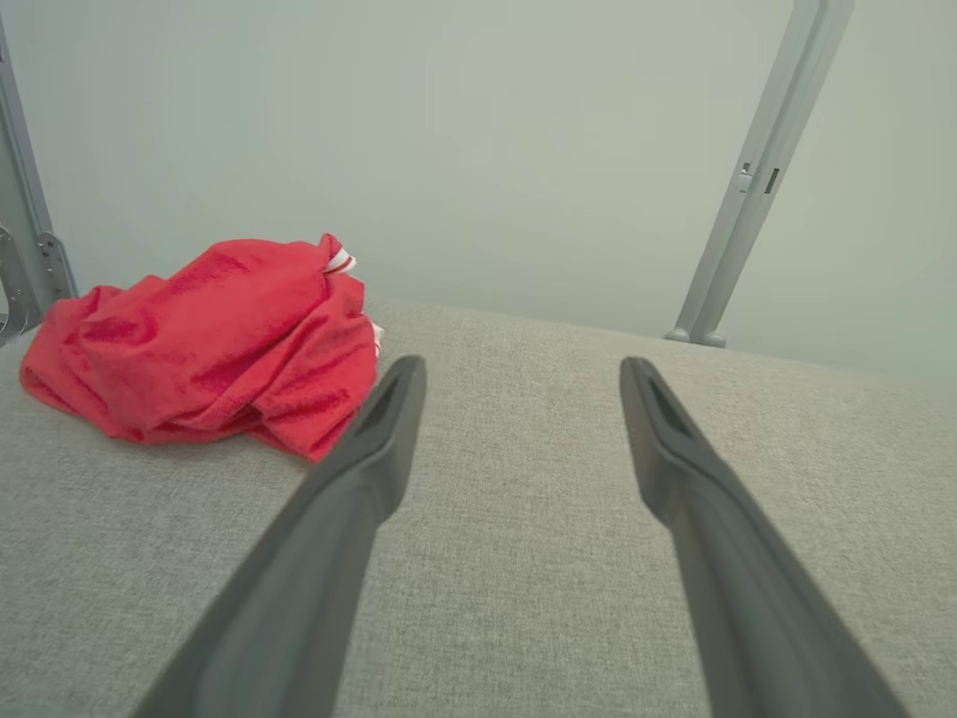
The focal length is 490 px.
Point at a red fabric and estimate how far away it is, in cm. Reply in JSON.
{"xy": [219, 352], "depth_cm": 23.9}
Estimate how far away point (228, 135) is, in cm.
63.6
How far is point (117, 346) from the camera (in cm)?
22.3
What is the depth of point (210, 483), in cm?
23.7
